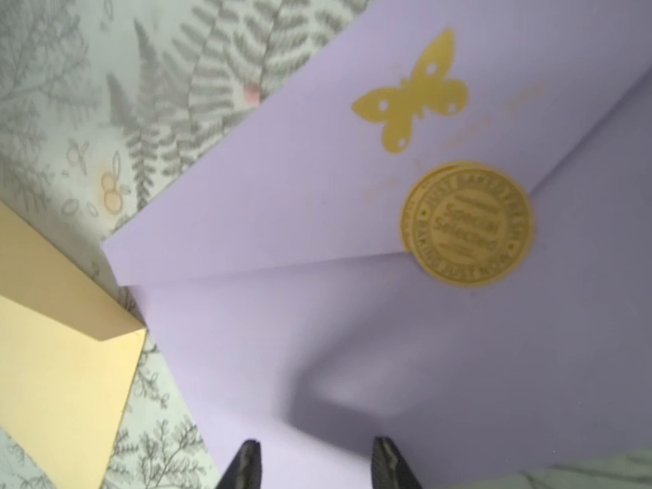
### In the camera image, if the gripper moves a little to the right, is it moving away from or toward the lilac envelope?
toward

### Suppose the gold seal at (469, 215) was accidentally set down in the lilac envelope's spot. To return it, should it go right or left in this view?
left

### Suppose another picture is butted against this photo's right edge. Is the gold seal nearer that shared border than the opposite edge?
yes

